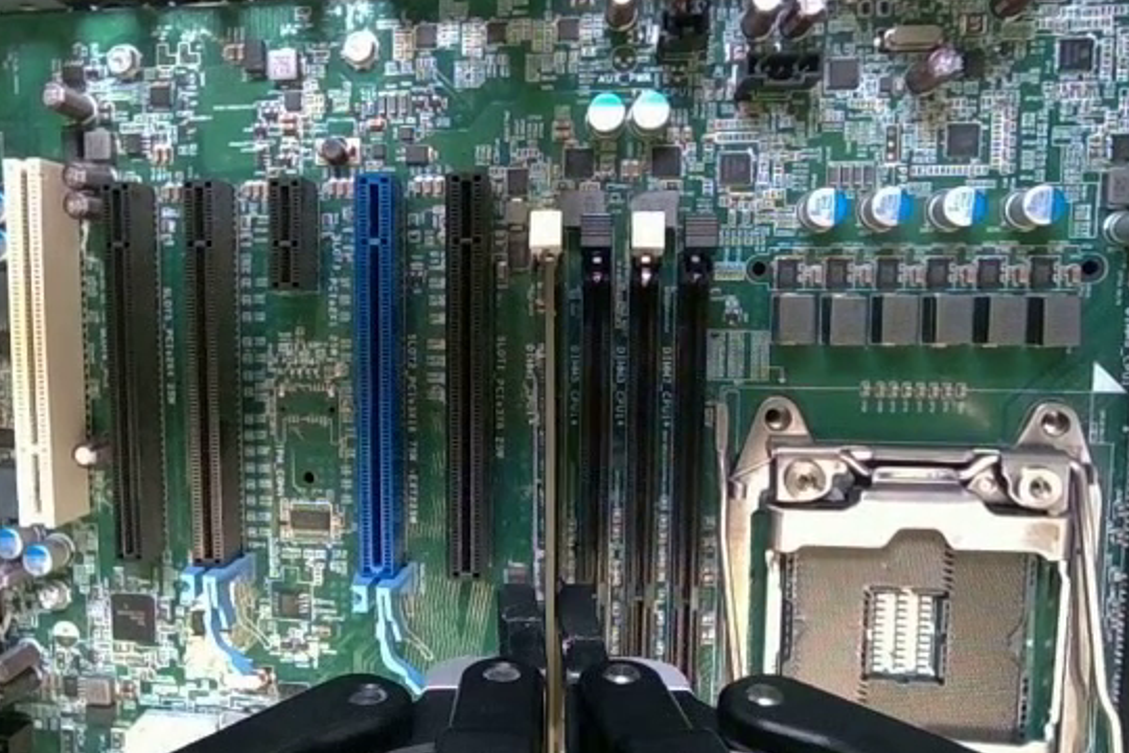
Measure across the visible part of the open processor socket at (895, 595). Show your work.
Real size ≈ 7.5 cm
Edge pixels: (727, 593), (1099, 599)
Size in the image = √((1099 − 727)² + (599 − 593)²) = 372 px
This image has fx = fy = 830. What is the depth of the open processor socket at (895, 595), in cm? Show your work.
Distance from the camera = focal length × real size ÷ size in the image = 830 × 7.5 ÷ 372 = 16.7 cm
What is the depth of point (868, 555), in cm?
17.7
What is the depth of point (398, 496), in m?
0.19
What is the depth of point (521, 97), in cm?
18.4
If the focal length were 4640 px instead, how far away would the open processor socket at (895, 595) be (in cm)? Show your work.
Distance from the camera = focal length × real size ÷ size in the image = 4640 × 7.5 ÷ 372 = 93.5 cm
